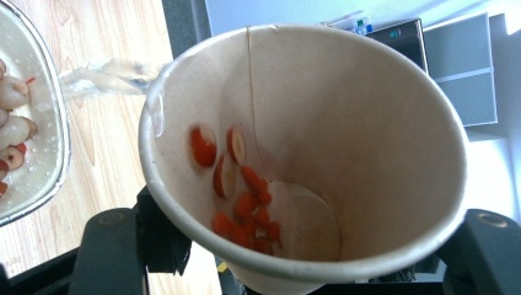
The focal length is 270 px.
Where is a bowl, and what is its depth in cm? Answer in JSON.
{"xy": [345, 119], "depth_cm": 11.2}
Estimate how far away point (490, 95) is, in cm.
178.5
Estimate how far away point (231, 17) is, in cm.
154.6
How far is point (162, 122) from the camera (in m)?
0.08
